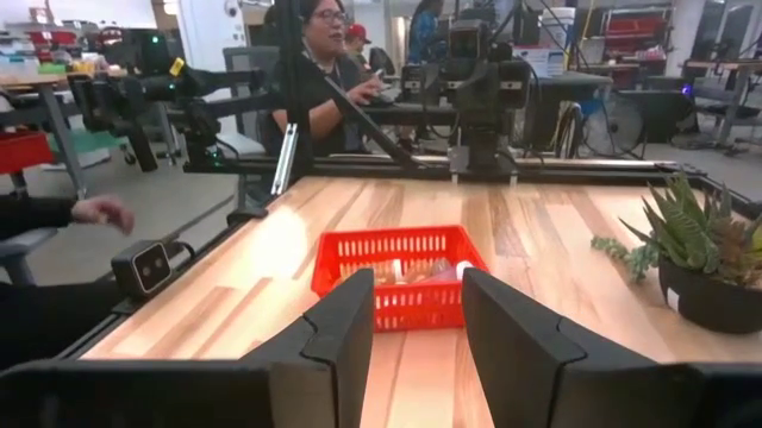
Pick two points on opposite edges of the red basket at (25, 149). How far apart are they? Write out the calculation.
Actual size ≈ 23.5 cm
Edge pixels: (26, 132), (26, 167)
Size in the image = 167 - 132 = 35 px
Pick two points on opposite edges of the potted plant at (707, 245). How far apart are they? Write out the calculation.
Actual size ≈ 9.4 cm
Edge pixels: (665, 298), (731, 216)
Size in the image = sqrt((731 - 665)^2 + (298 - 216)^2) = 105 px
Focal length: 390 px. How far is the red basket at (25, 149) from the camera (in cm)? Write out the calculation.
Distance from the camera = focal length * actual size / size in the image = 390 * 23.5 / 35 = 261.9 cm
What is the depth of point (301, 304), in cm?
40.0
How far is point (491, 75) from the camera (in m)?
0.527
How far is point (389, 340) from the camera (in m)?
0.349
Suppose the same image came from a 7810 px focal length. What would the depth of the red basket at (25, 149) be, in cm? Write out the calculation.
Distance from the camera = focal length * actual size / size in the image = 7810 * 23.5 / 35 = 5243.9 cm
